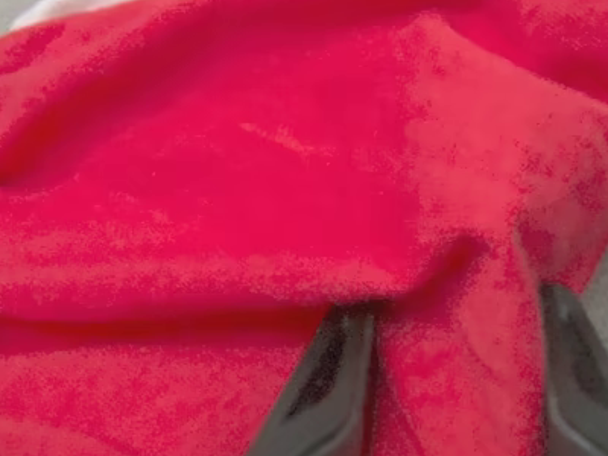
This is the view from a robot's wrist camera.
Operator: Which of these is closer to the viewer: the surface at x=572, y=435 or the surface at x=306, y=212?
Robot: Of the two, the surface at x=572, y=435 and the surface at x=306, y=212, the one nearest the camera is the surface at x=572, y=435.
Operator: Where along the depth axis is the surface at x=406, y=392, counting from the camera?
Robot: The depth at the surface at x=406, y=392 is 8.5 centimeters.
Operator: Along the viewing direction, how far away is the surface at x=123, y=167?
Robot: Seen from the camera, the surface at x=123, y=167 lies at a depth of 11.9 centimeters.
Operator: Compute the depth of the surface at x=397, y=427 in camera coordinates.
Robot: The estimated depth of the surface at x=397, y=427 from the camera is 8.5 centimeters.
